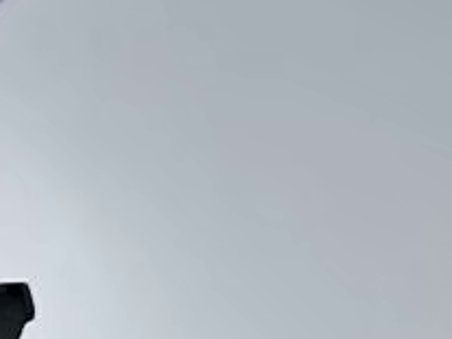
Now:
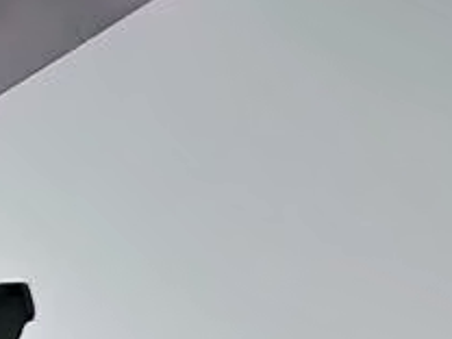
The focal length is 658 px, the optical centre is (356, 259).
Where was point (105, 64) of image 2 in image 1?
out of view
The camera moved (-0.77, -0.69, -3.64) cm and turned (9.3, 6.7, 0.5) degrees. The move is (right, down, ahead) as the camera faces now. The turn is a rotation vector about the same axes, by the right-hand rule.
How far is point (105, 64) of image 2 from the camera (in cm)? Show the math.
Same point in image 1: out of view, so can't triangulate
Estimated depth: about 49.6 cm
